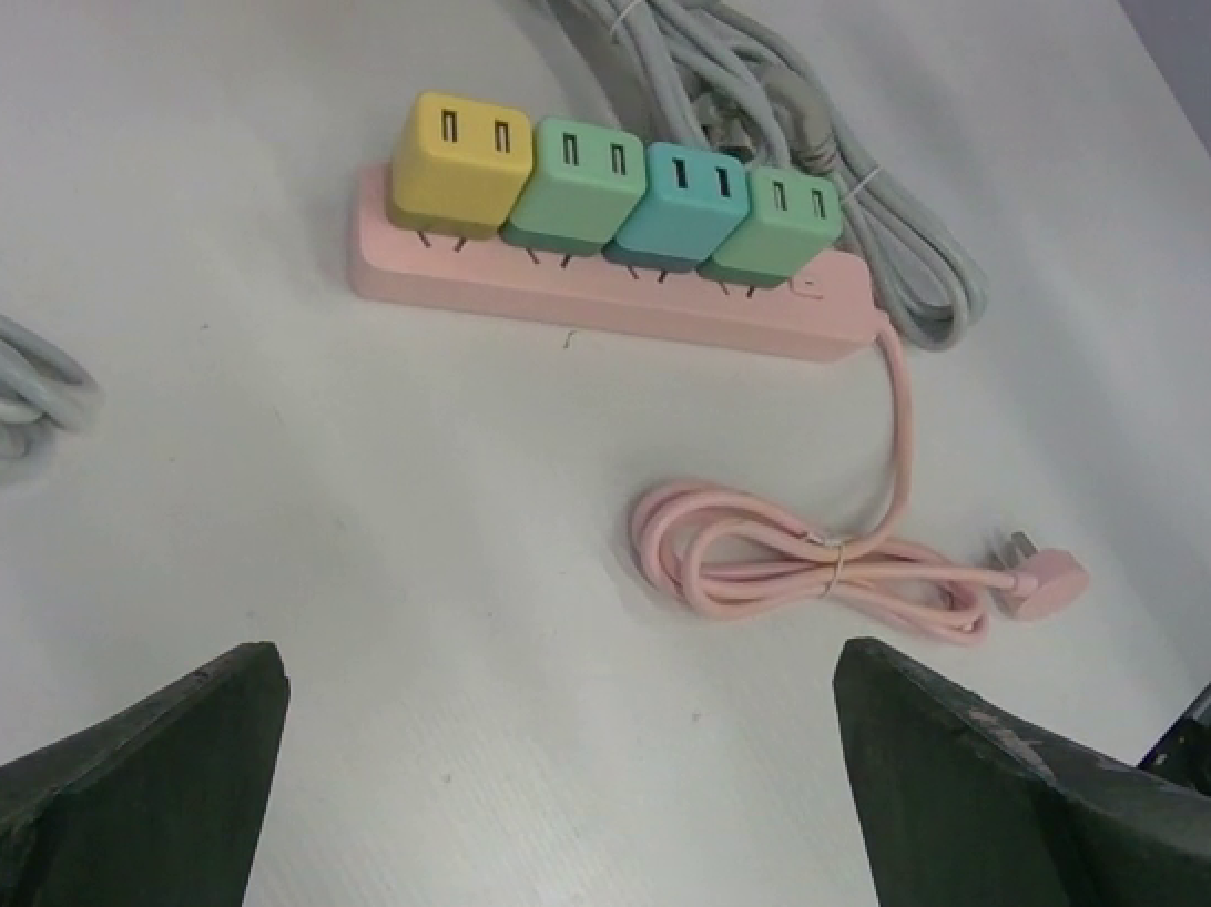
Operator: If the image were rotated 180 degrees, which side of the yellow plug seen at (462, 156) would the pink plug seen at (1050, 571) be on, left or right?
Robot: left
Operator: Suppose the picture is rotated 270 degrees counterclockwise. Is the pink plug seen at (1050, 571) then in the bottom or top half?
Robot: bottom
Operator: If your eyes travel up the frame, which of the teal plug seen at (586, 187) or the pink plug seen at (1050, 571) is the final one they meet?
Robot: the teal plug
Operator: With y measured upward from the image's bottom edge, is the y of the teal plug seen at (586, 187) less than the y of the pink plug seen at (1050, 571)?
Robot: no
